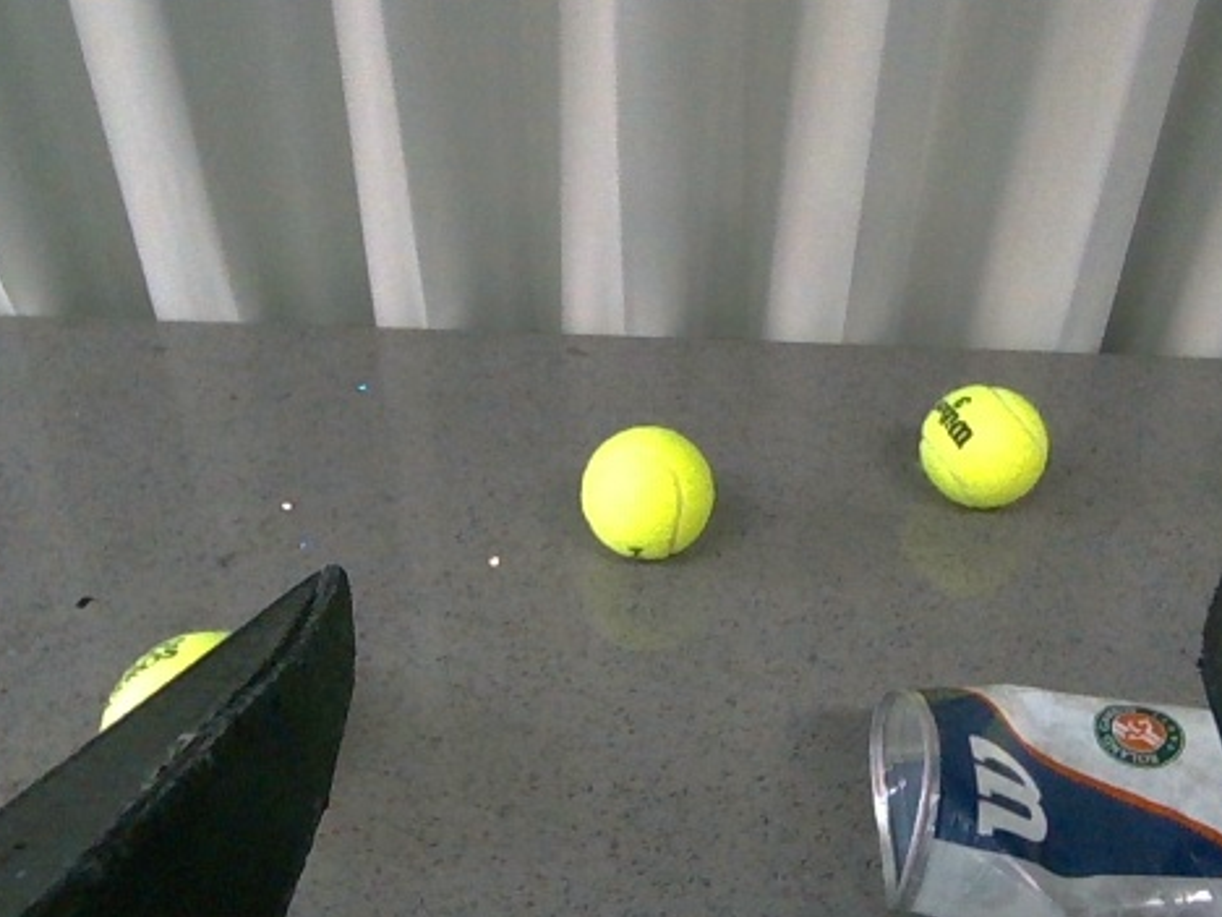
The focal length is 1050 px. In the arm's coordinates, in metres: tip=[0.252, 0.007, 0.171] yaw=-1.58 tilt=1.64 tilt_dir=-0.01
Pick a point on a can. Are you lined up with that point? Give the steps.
Can: pixel (1061, 821)
Spot straight below the gripper: below the picture
Error right in the picture ≈ 0.119 m
Error up in the picture ≈ 0.153 m
Picture right, in the arm's axes = (cos(yaw), sin(yaw)) = (cos(-1.58), sin(-1.58)) = (-0.009, -1.000)
Picture up, in the arm's axes = (-sin(yaw), cos(yaw)) = (1.000, -0.009)
Move = error right × picture right + error up × picture up = 0.119 × (-0.009, -1.000) + 0.153 × (1.000, -0.009) = (0.152, -0.120) m
Goal = tip + move = (0.252, 0.007) + (0.152, -0.120) = (0.404, -0.113) m
Length of the move = √(0.152² + (-0.120)²) = 0.194 m
Lined up (within 0.02 m)? 0.194 ≥ 0.02, so no
